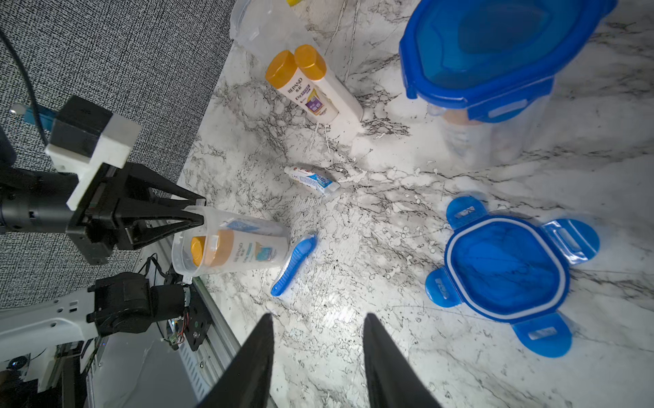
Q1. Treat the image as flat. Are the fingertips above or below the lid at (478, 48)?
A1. below

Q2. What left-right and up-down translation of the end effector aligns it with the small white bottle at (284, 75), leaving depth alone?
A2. left by 1.7 in and up by 3.5 in

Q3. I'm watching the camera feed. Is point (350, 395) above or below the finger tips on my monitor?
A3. below

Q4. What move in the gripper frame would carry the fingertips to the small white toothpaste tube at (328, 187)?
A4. right by 0.4 in, down by 1.7 in and forward by 9.1 in

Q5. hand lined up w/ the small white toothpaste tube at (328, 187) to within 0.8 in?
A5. nope

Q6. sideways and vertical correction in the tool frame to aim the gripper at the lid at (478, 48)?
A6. right by 3.5 in and up by 4.0 in

